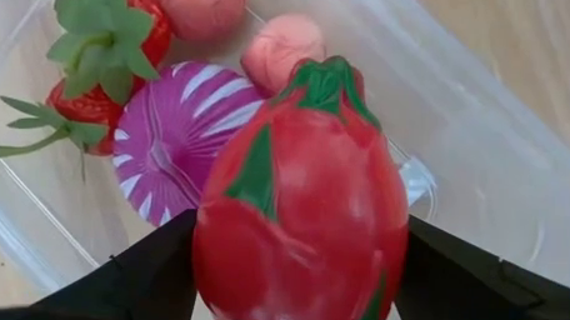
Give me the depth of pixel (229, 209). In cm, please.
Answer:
7.3 centimetres
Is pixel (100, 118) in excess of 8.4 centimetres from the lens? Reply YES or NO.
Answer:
YES
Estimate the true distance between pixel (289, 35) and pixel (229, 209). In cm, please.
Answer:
7.0 centimetres
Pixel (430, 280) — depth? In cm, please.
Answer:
8.2 centimetres
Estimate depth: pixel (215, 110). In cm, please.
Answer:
11.3 centimetres
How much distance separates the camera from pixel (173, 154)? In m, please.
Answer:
0.112 metres
